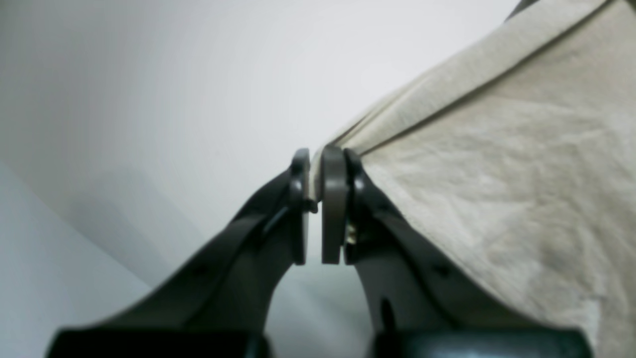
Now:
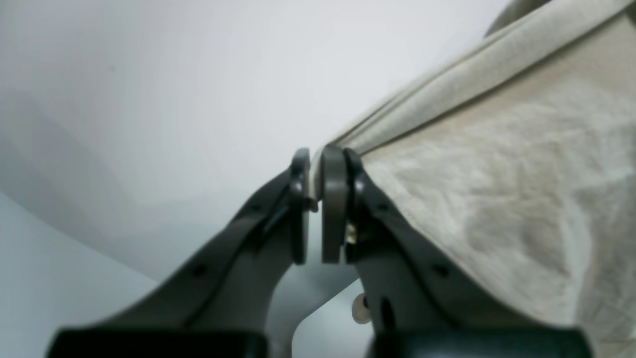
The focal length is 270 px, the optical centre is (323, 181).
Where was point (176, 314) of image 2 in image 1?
on the gripper
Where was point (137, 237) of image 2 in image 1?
hidden
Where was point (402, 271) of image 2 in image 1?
on the gripper
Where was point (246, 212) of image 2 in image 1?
on the gripper
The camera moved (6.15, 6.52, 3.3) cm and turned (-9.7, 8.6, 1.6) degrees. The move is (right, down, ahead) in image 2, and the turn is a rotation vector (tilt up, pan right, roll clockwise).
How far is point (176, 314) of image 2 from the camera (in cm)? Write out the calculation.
Match in image 1: it moves with the camera, so can't triangulate
Estimated depth ~ 5.1 cm
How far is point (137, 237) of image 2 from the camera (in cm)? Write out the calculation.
Match in image 1: hidden, so can't triangulate
Estimated depth ~ 68.7 cm
